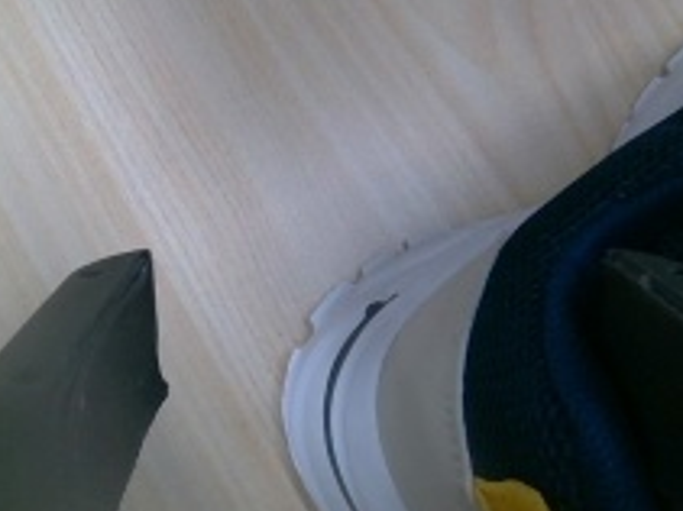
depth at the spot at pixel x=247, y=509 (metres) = 0.176
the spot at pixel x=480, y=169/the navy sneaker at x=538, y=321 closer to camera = navy sneaker at x=538, y=321
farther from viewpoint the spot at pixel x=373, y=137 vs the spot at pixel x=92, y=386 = spot at pixel x=373, y=137
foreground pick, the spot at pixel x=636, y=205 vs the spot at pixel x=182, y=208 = spot at pixel x=636, y=205
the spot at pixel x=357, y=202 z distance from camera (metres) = 0.186
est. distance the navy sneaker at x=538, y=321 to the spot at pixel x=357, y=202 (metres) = 0.103
